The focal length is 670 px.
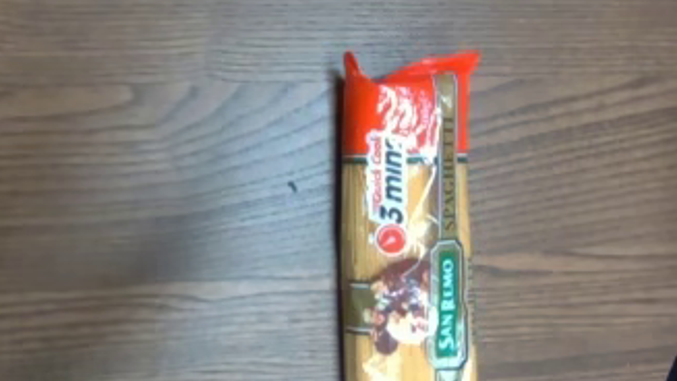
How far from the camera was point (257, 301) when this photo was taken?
16.86 inches

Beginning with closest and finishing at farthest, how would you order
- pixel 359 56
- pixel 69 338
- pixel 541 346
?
pixel 69 338 → pixel 359 56 → pixel 541 346

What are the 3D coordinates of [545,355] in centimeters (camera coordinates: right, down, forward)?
(14.0, 11.2, 47.7)

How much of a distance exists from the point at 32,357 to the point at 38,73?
6.74 inches

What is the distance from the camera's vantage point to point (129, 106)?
410mm

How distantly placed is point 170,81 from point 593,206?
304 millimetres

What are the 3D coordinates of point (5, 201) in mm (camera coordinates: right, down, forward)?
(-201, 7, 391)

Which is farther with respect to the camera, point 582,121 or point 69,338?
point 582,121

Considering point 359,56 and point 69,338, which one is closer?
point 69,338

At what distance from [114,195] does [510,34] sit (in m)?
0.29

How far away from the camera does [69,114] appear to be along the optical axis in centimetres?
40.1

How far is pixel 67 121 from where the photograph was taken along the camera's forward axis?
0.40 m

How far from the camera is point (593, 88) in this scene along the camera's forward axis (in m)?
0.49

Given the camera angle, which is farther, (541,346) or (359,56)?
(541,346)

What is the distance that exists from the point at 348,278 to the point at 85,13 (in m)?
0.23

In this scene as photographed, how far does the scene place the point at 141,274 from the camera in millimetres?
411

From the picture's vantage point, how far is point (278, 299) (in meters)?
0.43

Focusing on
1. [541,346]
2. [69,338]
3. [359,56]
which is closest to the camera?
[69,338]

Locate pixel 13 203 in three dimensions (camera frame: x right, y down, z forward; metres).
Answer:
(-0.196, 0.008, 0.392)

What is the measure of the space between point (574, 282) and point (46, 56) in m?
0.38

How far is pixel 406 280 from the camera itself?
1.365 ft

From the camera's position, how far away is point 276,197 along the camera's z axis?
1.417 feet

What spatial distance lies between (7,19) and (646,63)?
0.44 m
